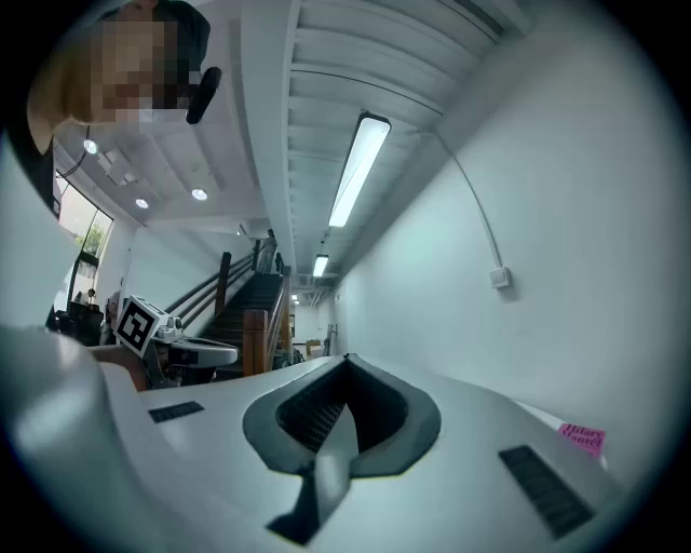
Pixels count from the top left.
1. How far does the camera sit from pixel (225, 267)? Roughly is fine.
Estimated at 3.1 m.
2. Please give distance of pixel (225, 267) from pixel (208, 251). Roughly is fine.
They're about 0.6 m apart.
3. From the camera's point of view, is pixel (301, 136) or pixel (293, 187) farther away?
Pixel (293, 187) is further away.
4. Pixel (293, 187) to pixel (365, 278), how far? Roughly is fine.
Estimated: 1.6 m.
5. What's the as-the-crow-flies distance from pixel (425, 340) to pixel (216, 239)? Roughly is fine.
Roughly 4.0 m.
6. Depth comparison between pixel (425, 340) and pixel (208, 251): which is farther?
Probably pixel (208, 251).
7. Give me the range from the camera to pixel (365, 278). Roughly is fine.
Depth: 2.5 m.
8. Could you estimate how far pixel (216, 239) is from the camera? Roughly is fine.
That's 2.8 m.
